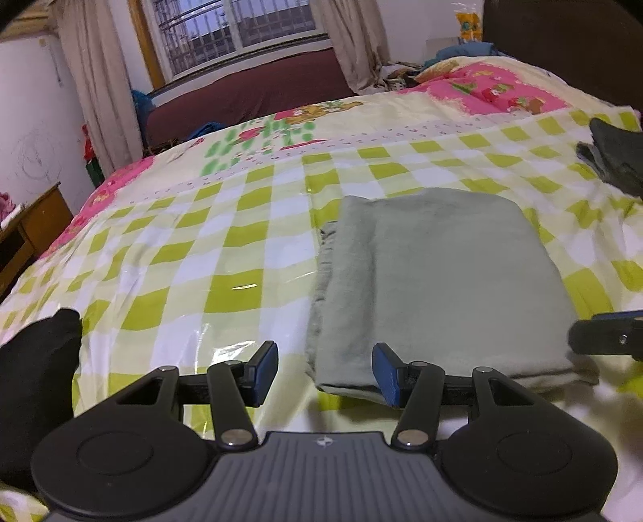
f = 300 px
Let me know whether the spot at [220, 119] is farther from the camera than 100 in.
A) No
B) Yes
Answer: A) No
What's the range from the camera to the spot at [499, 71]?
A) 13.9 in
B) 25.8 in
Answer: B) 25.8 in
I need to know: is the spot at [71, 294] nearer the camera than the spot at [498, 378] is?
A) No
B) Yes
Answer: A) No
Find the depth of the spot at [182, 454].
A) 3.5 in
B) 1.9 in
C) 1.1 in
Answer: B) 1.9 in
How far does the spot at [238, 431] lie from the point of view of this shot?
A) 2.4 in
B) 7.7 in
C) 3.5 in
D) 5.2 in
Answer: A) 2.4 in
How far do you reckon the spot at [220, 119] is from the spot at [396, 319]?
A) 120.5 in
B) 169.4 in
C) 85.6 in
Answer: C) 85.6 in
